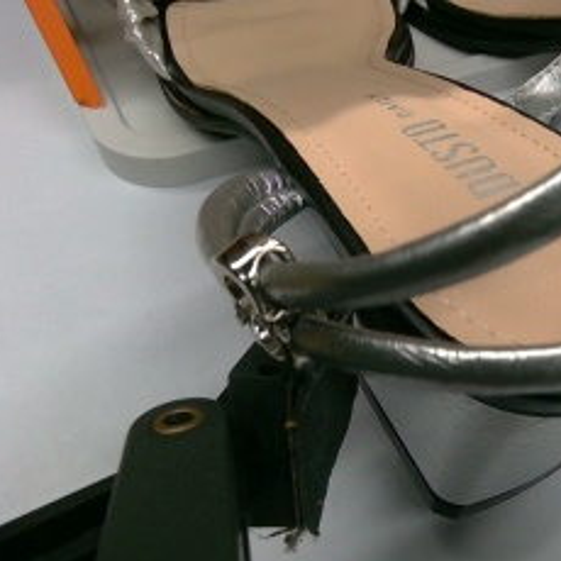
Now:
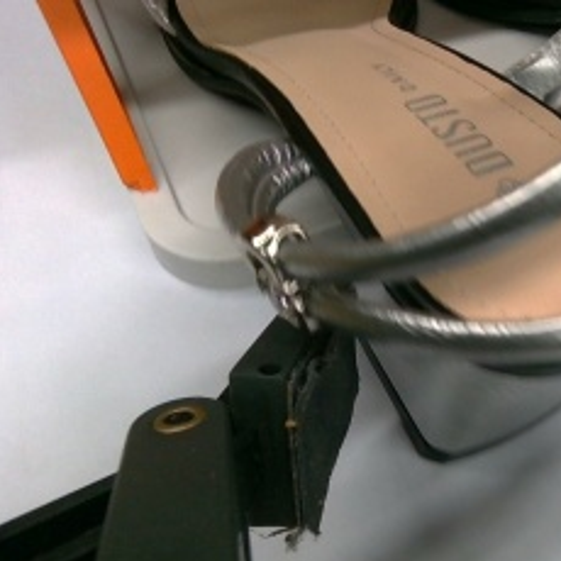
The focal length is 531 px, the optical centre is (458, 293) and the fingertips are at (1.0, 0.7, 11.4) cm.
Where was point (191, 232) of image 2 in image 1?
[133, 138]
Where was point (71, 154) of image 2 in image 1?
[32, 85]
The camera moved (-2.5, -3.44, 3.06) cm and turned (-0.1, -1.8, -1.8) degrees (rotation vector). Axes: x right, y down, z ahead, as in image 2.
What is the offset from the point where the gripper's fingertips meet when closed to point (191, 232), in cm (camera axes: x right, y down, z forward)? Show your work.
Same point in image 1: (133, 138)
Lens distortion: small
With the camera's turn undone = (133, 138) rotated by (0.1, 1.8, 1.8) degrees = (160, 130)
Disparity in y = 130 - 232 = -102 px
Pixels from centre = 130 - 293 = -163 px
Depth = (focal length × move down - pixels from centre × move ahead) / disparity = (531 × (-3.44) - (-163) × 3.06) / (-102) = (-1826.64 - (-498.78)) / (-102) = -1327.86 / (-102) = 13.0 cm
Right of the camera = (x - centre x) × depth / focal length = (191 - 458) × 13.0 / 531 = -6.5 cm
Down from the camera = (y - centre y) × depth / focal length = (232 - 293) × 13.0 / 531 = -1.5 cm
Offset = (right, down, depth) - fingertips = (-6.5, -1.5, 13.0) - (1.0, 0.7, 11.4) = (-7.5, -2.2, 1.6) cm
Is that point where the fingertips would close? no
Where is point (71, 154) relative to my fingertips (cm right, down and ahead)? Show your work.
Same point in image 1: (32, 85)
Lens distortion: small
With the camera's turn undone = (32, 85) rotated by (0.1, 1.8, 1.8) degrees = (65, 76)
Disparity in y = 76 - 154 = -78 px
Pixels from centre = 76 - 293 = -217 px
Depth = (focal length × move down - pixels from centre × move ahead) / disparity = (531 × (-3.44) - (-217) × 3.06) / (-78) = (-1826.64 - (-664.02)) / (-78) = -1162.62 / (-78) = 14.9 cm
Right of the camera ≈ -11.0 cm
Down from the camera ≈ -4.0 cm
Offset = (right, down, depth) - fingertips = (-11.0, -4.0, 14.9) - (1.0, 0.7, 11.4) = (-12.0, -4.7, 3.5) cm
Is that point where the fingertips would close? no
